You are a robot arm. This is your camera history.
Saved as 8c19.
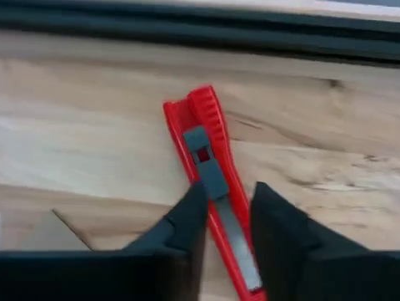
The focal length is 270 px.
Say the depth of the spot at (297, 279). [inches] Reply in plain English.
The spot at (297, 279) sits about 2.4 inches away.
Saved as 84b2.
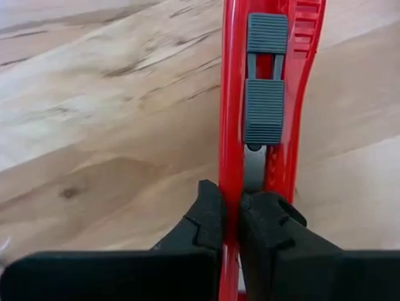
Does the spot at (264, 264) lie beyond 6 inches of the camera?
No
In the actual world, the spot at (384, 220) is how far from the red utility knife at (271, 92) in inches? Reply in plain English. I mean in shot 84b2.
It's about 3.2 inches.
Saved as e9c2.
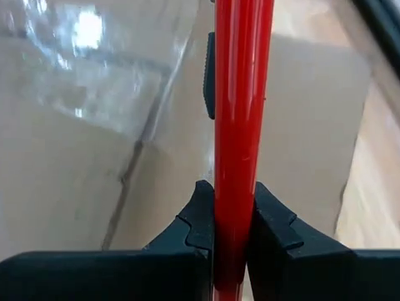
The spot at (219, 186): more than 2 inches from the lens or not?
Yes
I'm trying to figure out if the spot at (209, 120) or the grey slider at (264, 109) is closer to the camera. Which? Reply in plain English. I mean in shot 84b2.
The grey slider at (264, 109) is the nearer one.
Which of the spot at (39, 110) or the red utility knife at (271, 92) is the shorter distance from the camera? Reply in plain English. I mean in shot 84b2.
Pretty sure it's the red utility knife at (271, 92).
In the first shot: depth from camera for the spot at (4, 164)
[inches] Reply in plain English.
Roughly 7.3 inches from the viewpoint.
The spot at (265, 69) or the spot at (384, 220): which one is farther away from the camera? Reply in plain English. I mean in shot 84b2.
It's the spot at (384, 220).
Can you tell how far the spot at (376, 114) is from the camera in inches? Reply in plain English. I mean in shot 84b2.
Its depth is about 4.5 inches.
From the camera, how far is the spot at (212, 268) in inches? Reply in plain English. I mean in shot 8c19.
6.7 inches, roughly.
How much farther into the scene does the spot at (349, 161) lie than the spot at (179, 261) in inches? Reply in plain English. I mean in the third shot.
Estimated 7.4 inches.
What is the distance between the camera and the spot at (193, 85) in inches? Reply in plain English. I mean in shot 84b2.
4.8 inches or so.
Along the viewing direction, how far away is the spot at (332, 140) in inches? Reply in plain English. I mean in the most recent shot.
9.0 inches from the camera.
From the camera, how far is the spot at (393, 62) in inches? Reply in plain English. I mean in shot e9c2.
Maybe 9.3 inches.
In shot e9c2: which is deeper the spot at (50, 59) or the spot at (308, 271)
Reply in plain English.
The more distant is the spot at (50, 59).
